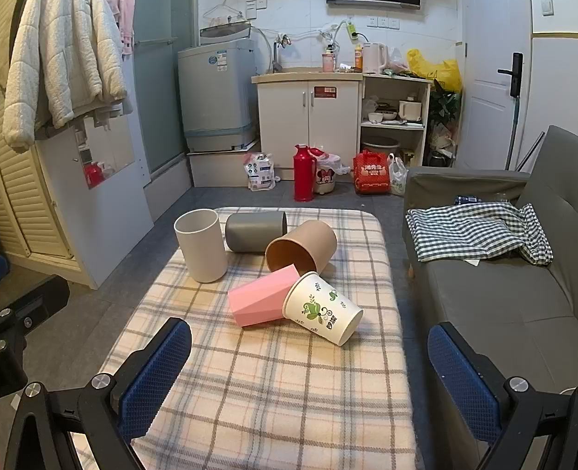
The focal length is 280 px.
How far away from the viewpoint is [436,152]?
197.3cm

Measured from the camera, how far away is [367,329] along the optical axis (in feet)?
1.167

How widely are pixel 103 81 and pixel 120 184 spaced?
0.622 metres

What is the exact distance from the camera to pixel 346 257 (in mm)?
490

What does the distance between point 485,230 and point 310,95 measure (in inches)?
57.09

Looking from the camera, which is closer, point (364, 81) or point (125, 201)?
point (125, 201)

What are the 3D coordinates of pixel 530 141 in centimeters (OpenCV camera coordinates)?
(111.6, -45.0, 91.6)

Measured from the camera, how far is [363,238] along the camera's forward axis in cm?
53.5

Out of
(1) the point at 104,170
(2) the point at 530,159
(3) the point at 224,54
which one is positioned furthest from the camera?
(3) the point at 224,54

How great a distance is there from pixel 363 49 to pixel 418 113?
2.025 ft

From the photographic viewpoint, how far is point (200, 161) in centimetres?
206.9

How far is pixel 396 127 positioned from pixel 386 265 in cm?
169.0

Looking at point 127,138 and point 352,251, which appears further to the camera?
point 127,138

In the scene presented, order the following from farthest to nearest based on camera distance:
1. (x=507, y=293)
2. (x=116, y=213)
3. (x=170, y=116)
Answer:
1. (x=170, y=116)
2. (x=116, y=213)
3. (x=507, y=293)

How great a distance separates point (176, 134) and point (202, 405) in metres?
2.031

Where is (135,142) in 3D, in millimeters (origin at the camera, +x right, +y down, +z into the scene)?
(-924, -547, 1460)

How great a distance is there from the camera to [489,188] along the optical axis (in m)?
0.946

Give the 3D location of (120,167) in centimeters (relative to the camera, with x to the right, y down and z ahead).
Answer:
(-93.1, -36.6, 133.9)

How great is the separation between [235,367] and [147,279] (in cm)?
112.3

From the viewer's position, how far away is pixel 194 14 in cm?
177.1

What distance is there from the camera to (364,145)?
76.13 inches

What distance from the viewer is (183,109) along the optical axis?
1.863 meters

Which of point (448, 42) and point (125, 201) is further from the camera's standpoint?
point (448, 42)
